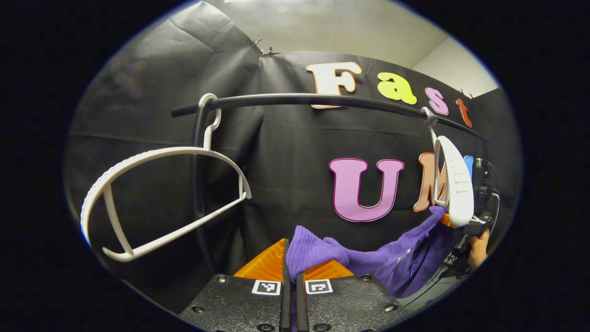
What depth would a depth sensor at the camera report for the spot at pixel 177,123? Answer: 245 millimeters
The spot at pixel 390,194 or the spot at pixel 283,88, farther from camera? Answer: The spot at pixel 283,88
How far does the spot at pixel 283,88 sit from the spot at pixel 177,123? Answer: 509 millimeters
The spot at pixel 387,226 is how far from the camera? Answer: 524 millimeters
Please determine how far apart the spot at pixel 387,226 and the spot at pixel 244,235 are. Answer: 604 millimeters
How far from the camera would you say the spot at pixel 392,157 is? Answer: 534 millimeters
